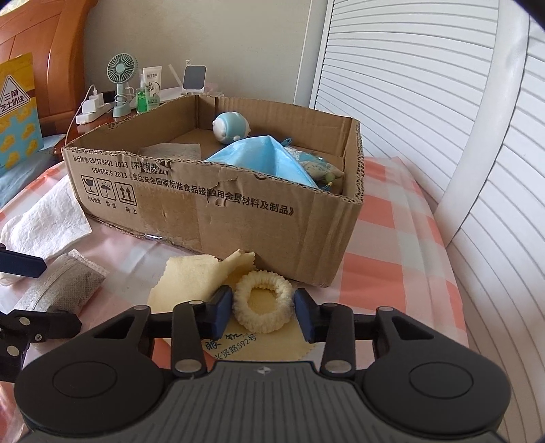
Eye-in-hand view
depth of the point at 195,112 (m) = 0.357
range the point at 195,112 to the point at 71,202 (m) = 0.241
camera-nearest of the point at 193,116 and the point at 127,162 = point at 127,162
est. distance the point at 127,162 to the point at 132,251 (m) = 0.074
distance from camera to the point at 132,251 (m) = 0.187
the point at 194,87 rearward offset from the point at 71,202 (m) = 0.417
